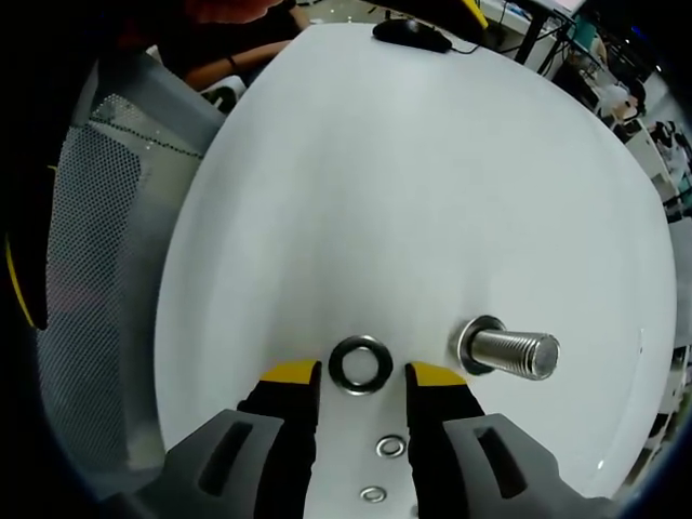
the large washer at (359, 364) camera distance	12 cm
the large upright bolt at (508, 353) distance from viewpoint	8 cm
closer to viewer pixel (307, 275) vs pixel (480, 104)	Pixel (307, 275)
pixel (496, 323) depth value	11 cm
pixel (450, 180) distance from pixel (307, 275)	12 cm
